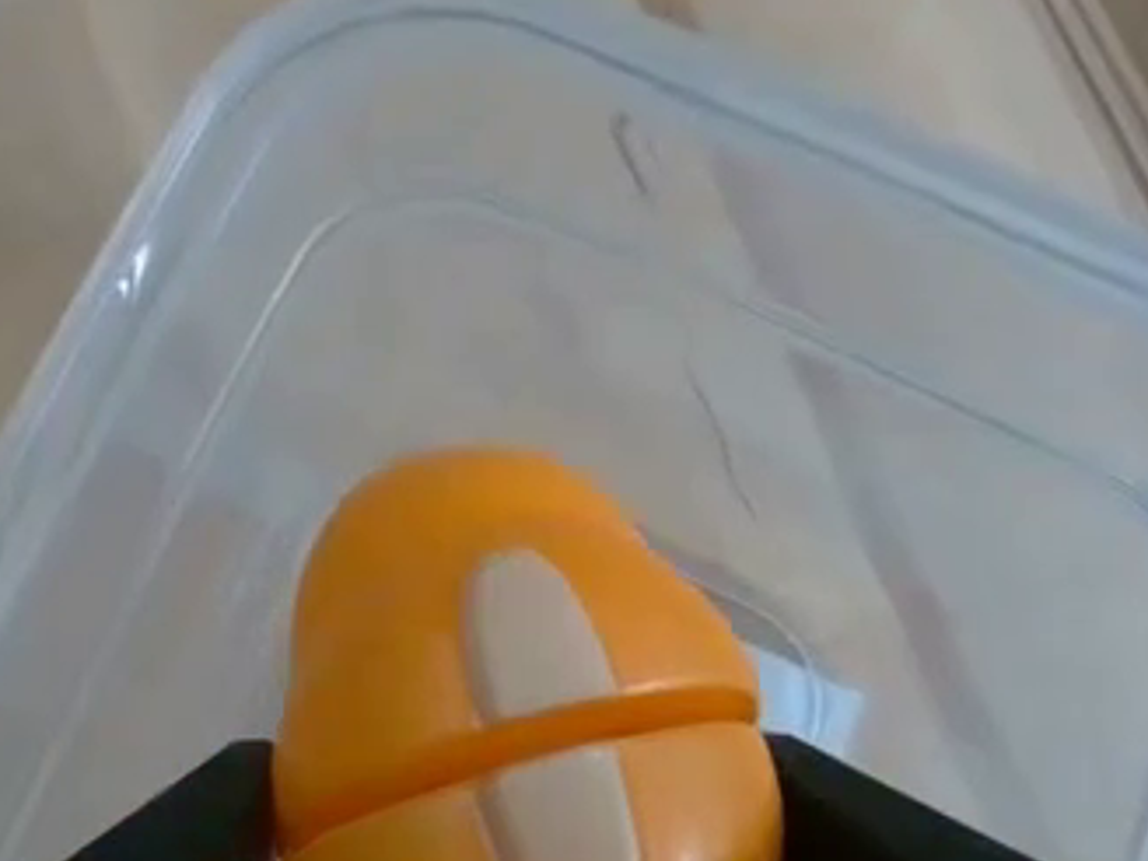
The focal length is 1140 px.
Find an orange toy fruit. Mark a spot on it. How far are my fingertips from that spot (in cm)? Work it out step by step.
Where the fingertips would meet: pixel (528, 788), depth ≈ 10.9 cm
Orange toy fruit: pixel (523, 782), depth ≈ 8.0 cm
Ahead = object depth − fingertip depth = 8.0 − 10.9 = -2.9 cm
Right of the fingertips ≈ -0.3 cm
Down from the fingertips ≈ -0.5 cm
Distance = √(ahead² + right² + down²) = √((-2.9)² + (-0.3)² + (-0.5)²) = 3.0 cm
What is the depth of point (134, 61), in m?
0.18
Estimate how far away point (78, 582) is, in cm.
17.5
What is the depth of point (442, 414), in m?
0.18
